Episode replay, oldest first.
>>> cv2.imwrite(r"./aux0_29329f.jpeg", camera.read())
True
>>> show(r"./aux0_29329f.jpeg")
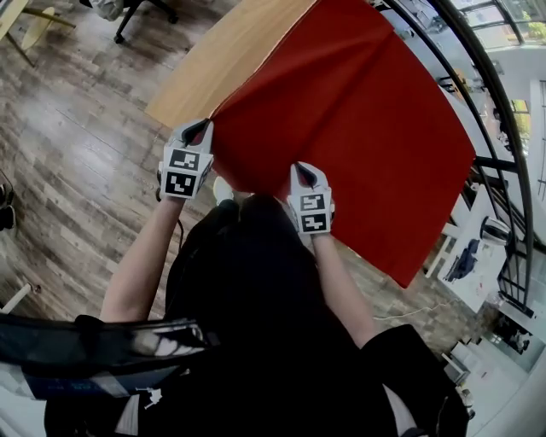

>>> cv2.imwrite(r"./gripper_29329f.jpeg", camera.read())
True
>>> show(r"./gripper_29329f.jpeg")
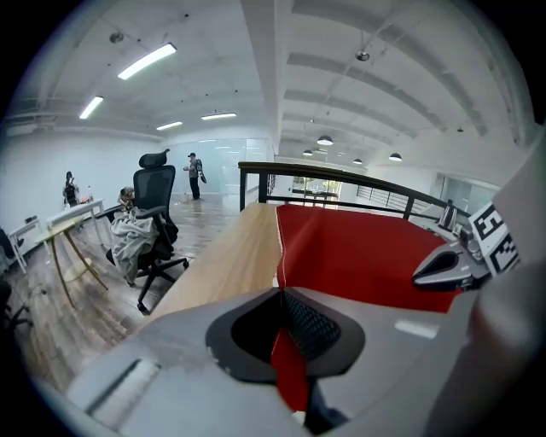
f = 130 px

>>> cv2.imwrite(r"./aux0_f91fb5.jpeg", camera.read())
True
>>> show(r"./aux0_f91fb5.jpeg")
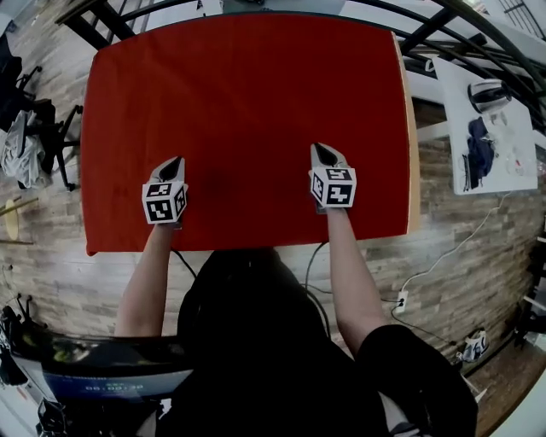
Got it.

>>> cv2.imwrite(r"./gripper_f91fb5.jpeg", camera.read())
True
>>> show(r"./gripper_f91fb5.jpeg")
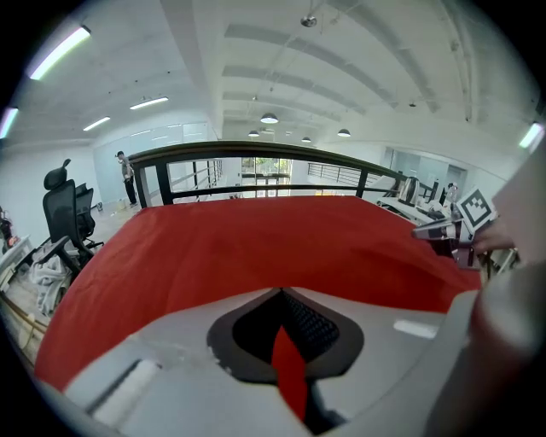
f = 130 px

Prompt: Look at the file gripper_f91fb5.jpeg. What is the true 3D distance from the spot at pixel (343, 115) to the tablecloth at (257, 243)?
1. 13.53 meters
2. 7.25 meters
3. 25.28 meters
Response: 2.

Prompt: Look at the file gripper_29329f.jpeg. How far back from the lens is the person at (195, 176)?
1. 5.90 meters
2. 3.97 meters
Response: 2.

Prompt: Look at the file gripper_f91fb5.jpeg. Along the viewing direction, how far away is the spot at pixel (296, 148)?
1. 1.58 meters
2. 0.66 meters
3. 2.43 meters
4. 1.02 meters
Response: 2.

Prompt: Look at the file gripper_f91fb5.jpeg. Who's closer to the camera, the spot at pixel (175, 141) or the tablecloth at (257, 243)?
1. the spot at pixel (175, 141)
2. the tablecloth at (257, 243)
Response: 2.

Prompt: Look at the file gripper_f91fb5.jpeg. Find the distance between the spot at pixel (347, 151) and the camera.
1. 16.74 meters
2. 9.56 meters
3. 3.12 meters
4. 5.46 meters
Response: 4.

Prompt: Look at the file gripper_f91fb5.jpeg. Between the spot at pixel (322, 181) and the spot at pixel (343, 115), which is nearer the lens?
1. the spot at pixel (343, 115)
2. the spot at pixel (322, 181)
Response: 1.

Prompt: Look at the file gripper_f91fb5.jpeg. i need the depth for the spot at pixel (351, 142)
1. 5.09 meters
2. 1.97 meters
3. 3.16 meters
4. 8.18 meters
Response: 1.

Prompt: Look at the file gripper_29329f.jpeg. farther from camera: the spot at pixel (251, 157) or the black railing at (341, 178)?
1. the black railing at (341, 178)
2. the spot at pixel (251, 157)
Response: 2.

